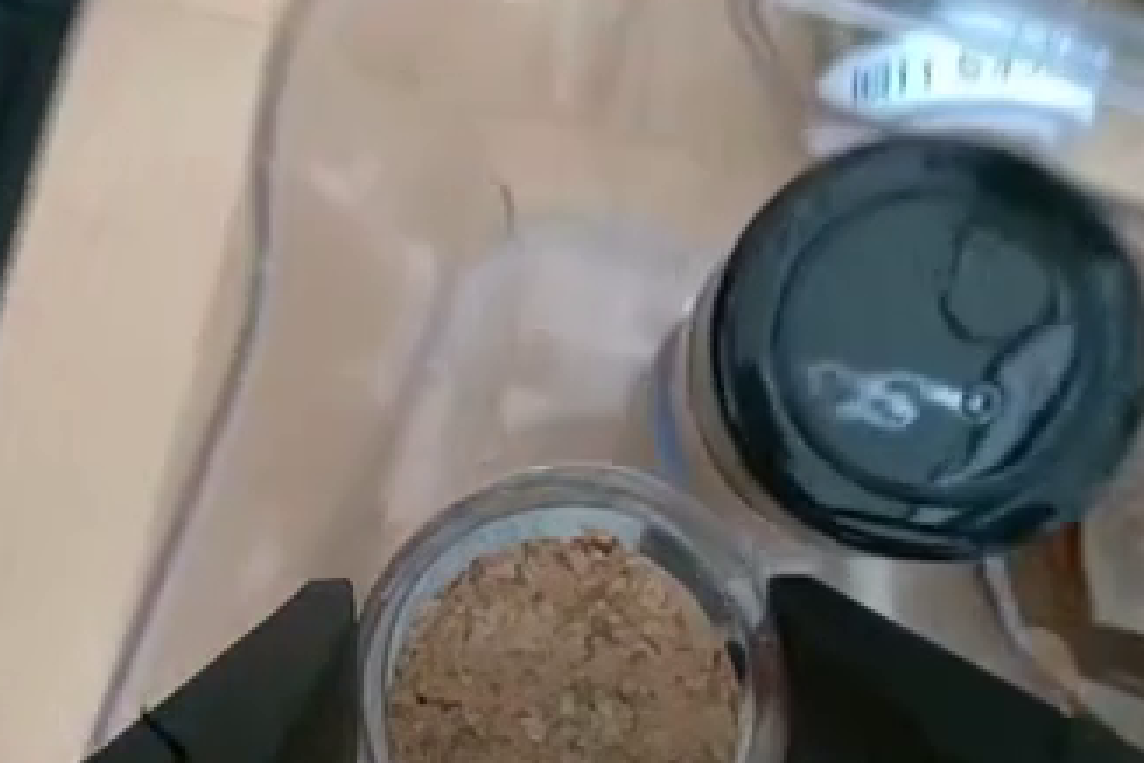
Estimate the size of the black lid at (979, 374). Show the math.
Actual size ≈ 4.3 cm
Opposite edges: (732, 251), (1127, 448)
Size in the image = sqrt((1127 - 732)^2 + (448 - 251)^2) = 441 px
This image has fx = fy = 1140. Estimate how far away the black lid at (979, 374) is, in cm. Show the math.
Depth = focal length * actual size / size in the image = 1140 * 4.3 / 441 = 11.1 cm
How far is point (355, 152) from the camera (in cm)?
23.3
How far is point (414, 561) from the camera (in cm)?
9.8
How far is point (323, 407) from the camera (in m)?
0.23
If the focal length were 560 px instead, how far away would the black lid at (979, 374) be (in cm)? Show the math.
Depth = focal length * actual size / size in the image = 560 * 4.3 / 441 = 5.5 cm
